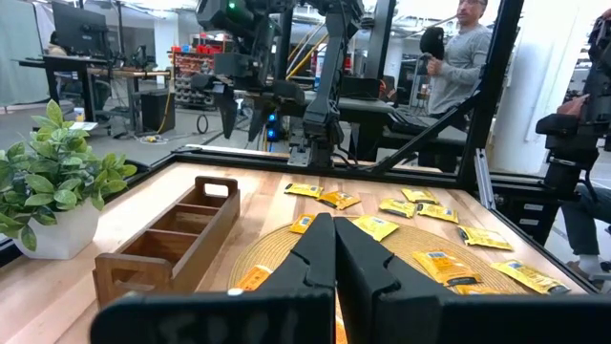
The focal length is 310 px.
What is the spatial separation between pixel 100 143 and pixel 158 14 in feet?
6.90

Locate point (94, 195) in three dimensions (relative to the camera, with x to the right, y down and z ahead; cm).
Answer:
(-28.6, 2.8, 41.1)

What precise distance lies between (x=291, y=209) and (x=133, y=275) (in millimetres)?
317

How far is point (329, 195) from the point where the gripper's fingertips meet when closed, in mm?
572

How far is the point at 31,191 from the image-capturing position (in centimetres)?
38.1

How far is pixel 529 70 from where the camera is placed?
303.2 cm

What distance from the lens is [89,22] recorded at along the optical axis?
3.18m

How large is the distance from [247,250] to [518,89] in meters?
3.58

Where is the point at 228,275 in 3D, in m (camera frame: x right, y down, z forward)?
(-0.106, 0.134, 0.411)

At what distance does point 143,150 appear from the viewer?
125.20 inches

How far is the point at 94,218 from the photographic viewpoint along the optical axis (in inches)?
17.27

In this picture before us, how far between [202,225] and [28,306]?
0.20 meters

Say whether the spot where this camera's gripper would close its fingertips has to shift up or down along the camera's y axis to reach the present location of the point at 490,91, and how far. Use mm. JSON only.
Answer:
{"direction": "up", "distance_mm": 208}

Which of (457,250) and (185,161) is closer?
(457,250)

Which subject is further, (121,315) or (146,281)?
(146,281)

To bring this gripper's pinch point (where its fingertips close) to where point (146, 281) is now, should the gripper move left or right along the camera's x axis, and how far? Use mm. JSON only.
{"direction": "left", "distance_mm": 177}

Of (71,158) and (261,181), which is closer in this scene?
(71,158)

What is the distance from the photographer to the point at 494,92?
0.69 m

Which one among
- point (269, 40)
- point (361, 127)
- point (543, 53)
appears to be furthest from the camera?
point (543, 53)

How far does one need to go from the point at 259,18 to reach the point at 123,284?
402 mm

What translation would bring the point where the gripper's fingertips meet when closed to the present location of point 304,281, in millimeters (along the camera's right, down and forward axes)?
(-11, 2, -48)

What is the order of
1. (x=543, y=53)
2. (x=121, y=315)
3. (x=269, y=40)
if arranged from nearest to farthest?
(x=121, y=315)
(x=269, y=40)
(x=543, y=53)

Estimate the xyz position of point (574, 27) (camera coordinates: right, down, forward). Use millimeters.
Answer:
(2464, -1365, 2835)

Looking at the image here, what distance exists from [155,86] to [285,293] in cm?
468.3

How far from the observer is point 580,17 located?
9.280 ft

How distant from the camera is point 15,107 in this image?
3940mm

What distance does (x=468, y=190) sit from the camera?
0.79 m
